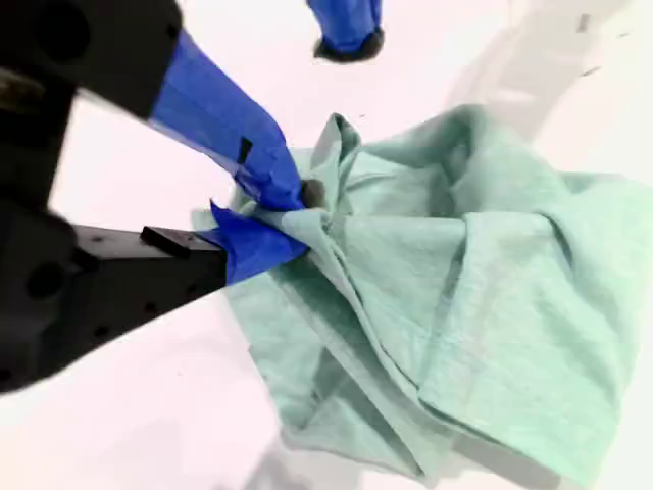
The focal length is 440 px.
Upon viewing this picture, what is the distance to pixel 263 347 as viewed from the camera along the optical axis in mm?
216

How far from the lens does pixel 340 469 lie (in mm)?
179

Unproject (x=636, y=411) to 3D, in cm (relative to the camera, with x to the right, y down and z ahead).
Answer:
(9.5, 6.4, 15.0)

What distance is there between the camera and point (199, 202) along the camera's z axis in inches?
12.12

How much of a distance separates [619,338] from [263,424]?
15.1cm

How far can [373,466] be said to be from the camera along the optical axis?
6.80 inches

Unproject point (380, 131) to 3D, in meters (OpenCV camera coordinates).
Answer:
(0.019, -0.071, 0.268)

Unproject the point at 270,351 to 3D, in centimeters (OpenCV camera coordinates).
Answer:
(-3.8, 6.2, 21.4)

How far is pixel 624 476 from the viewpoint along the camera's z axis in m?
0.143

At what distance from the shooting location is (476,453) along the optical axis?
163 mm

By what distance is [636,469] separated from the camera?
143 millimetres

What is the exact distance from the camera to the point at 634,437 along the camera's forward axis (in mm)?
147

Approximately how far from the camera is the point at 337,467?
7.09 inches
